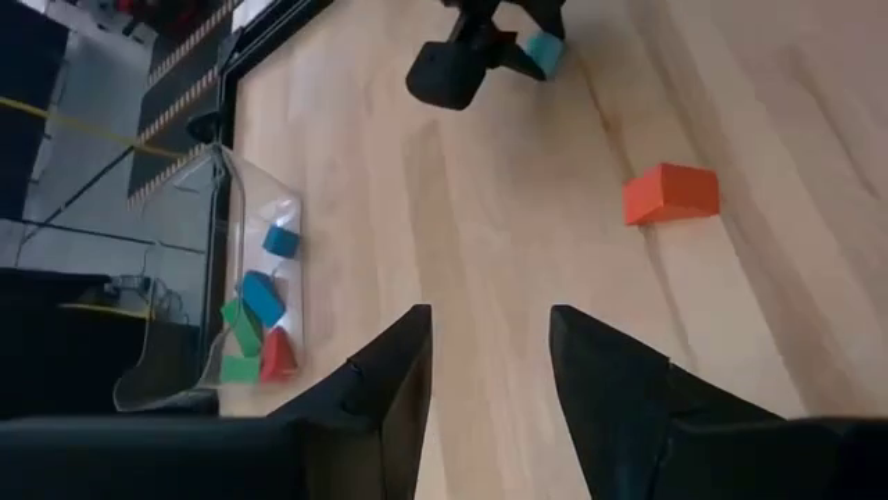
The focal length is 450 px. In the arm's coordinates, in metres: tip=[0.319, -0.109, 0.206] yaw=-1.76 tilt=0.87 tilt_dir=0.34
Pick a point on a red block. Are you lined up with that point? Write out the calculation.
Red block: at (279, 360)
Spot straight below the gripper: (640, 391)
Offset right in the image ≈ -0.333 m
Offset up in the image ≈ 0.044 m
Image right, in the arm's axes = (cos(yaw), sin(yaw)) = (cos(-1.76), sin(-1.76)) = (-0.188, -0.982)
Image up, in the arm's axes = (-sin(yaw), cos(yaw)) = (0.982, -0.188)
Move = offset right × image right + offset up × image up = -0.333 × (-0.188, -0.982) + 0.044 × (0.982, -0.188) = (0.106, 0.319) m
Target = tip + move = (0.319, -0.109) + (0.106, 0.319) = (0.425, 0.210) m
Distance to move = √(0.106² + 0.319²) = 0.336 m
Lined up (within 0.02 m)? 0.336 ≥ 0.02, so no
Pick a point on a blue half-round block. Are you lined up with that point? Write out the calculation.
Blue half-round block: at (544, 49)
Spot straight below the gripper: (640, 391)
Offset right in the image ≈ -0.030 m
Offset up in the image ≈ 0.275 m
Image right, in the arm's axes = (cos(yaw), sin(yaw)) = (cos(-1.76), sin(-1.76)) = (-0.188, -0.982)
Image up, in the arm's axes = (-sin(yaw), cos(yaw)) = (0.982, -0.188)
Move = offset right × image right + offset up × image up = -0.030 × (-0.188, -0.982) + 0.275 × (0.982, -0.188) = (0.276, -0.022) m
Target = tip + move = (0.319, -0.109) + (0.276, -0.022) = (0.595, -0.131) m
Distance to move = √(0.276² + (-0.022)²) = 0.277 m
Lined up (within 0.02 m)? 0.277 ≥ 0.02, so no
